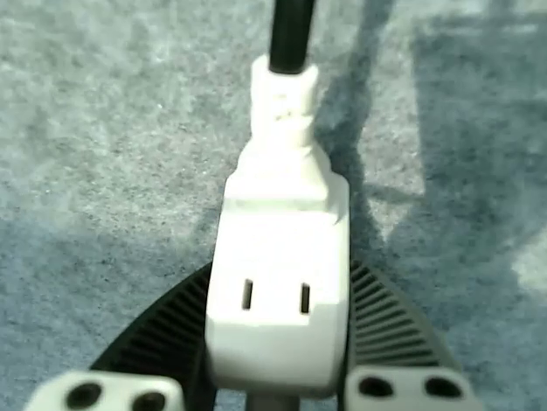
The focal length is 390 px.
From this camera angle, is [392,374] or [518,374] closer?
[392,374]

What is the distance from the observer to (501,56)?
7.8 centimetres

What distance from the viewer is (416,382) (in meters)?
0.075

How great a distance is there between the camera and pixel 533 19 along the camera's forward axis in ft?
0.237

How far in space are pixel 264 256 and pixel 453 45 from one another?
0.062 metres

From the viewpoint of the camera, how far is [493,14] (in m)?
0.073

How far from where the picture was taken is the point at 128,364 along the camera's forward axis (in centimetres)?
8.1

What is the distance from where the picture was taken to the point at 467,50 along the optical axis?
0.079 metres

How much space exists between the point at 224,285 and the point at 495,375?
11.4cm

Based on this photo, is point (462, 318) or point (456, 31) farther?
point (462, 318)

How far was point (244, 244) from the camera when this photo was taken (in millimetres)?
99

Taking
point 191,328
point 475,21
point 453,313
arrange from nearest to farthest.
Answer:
point 475,21
point 191,328
point 453,313

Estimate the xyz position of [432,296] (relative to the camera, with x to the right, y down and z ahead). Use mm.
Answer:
(52, 29, 128)

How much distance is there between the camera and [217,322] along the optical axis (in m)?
0.093

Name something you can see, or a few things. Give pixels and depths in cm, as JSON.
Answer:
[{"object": "outlet socket", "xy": [278, 224], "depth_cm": 10.0}]

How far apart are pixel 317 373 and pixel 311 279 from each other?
2.1cm

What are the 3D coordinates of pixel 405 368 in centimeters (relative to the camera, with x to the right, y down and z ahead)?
(2.6, 3.3, 7.9)

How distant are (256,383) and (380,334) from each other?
3.1cm
